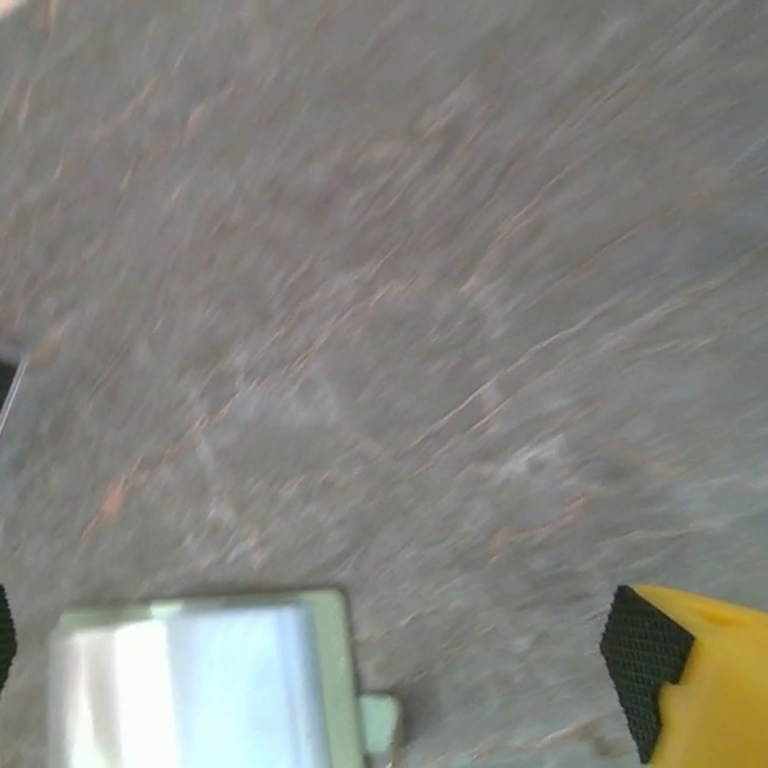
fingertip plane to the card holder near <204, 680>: 12 cm
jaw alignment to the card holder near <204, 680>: Left 5 cm, down 17 cm
